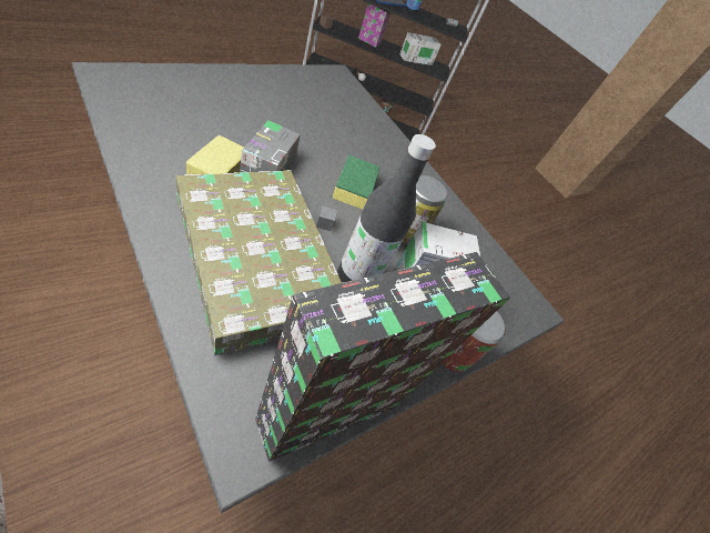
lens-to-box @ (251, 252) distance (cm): 63.2
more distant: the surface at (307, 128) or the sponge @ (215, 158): surface at (307, 128)
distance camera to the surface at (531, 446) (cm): 131.9
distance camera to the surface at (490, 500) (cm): 117.7
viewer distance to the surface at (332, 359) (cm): 29.0
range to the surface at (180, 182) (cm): 67.8
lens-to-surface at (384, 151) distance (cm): 100.4
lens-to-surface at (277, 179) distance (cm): 75.1
